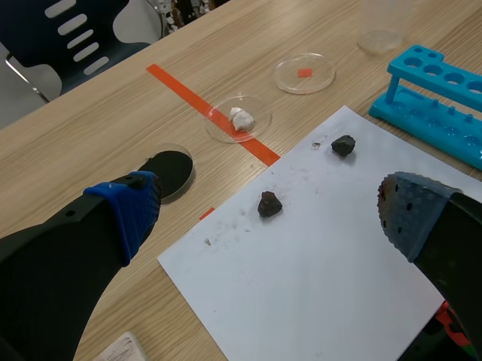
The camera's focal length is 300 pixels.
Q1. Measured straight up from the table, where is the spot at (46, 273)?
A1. 8.8 in

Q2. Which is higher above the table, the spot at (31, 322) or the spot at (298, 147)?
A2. the spot at (31, 322)

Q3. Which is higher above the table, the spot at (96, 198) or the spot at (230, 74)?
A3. the spot at (96, 198)

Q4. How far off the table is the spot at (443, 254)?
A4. 7.7 in

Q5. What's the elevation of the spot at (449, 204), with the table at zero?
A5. 8.2 in

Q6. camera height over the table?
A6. 11.1 in

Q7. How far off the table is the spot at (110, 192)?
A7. 8.5 in

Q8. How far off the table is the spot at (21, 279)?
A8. 9.0 in

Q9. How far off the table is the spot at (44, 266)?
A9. 8.9 in

